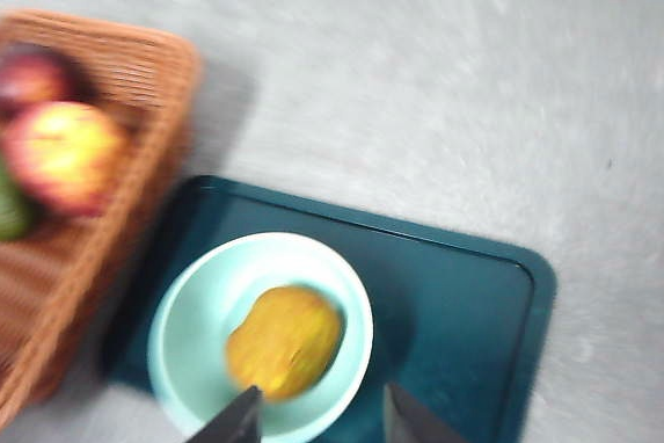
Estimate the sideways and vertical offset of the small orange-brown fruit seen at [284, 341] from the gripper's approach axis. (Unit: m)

left by 0.020 m, down by 0.063 m

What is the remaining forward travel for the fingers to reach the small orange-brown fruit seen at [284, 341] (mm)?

147 mm

